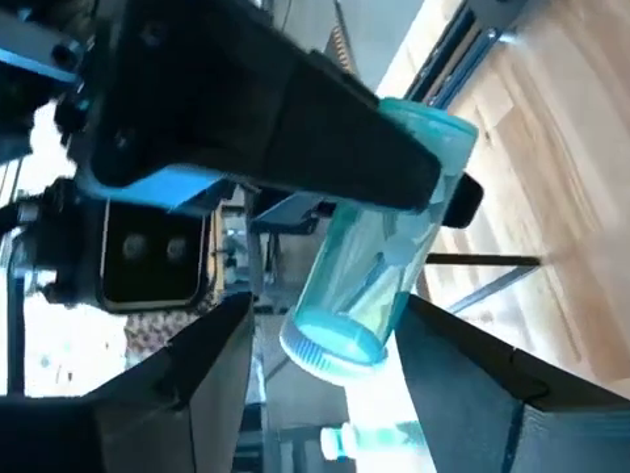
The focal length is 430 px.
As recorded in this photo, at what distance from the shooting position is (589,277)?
0.384m

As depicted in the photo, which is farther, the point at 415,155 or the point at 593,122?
the point at 593,122

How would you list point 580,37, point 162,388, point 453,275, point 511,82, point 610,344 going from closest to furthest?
point 162,388 → point 610,344 → point 580,37 → point 511,82 → point 453,275

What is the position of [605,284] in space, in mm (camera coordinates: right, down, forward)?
(246, 41, 370)

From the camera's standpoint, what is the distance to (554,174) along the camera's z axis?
0.425 metres

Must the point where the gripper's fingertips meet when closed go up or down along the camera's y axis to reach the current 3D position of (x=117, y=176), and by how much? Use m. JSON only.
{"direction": "up", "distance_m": 0.034}

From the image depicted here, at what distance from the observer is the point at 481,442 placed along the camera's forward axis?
70 mm

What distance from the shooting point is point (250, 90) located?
0.095 metres

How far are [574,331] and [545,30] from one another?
0.978 ft

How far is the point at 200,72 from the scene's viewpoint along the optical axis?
93 mm

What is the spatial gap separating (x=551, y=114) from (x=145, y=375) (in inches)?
18.50

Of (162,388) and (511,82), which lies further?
(511,82)

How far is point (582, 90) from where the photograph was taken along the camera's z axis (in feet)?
1.308

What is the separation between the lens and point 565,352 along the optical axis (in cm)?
40.4

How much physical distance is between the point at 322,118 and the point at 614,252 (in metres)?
0.365

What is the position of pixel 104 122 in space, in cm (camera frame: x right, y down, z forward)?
(-4.7, -2.5, 9.2)

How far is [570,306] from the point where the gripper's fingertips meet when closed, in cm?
37.5

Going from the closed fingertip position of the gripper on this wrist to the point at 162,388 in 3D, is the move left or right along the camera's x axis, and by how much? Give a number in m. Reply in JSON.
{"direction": "left", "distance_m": 0.026}

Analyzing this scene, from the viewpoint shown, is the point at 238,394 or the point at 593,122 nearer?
the point at 238,394

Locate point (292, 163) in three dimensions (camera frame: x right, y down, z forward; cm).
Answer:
(-0.5, -1.7, 9.9)

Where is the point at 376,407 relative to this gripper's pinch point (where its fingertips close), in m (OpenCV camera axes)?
(0.060, 0.161, 0.341)

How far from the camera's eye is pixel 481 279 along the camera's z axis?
52.1 centimetres

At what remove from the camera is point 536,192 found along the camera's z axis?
17.53 inches

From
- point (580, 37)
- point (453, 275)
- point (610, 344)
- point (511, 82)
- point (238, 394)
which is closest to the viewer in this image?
point (238, 394)

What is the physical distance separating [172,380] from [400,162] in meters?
0.072

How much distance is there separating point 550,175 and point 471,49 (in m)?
0.200
